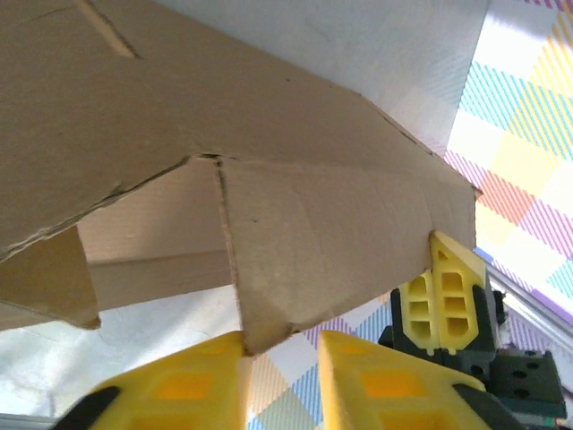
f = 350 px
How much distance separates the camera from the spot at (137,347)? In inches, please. 16.6 inches.
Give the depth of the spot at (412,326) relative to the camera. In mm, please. 196 millimetres.
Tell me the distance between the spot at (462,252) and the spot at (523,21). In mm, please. 380 millimetres.
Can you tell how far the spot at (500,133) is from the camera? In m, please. 0.530 metres.
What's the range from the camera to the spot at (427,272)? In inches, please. 7.7 inches.
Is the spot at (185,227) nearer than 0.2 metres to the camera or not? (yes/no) No.
